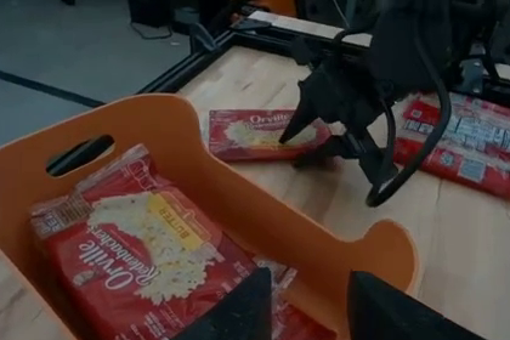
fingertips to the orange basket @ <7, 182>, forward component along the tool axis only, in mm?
174 mm
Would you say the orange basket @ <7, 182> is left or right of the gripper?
left
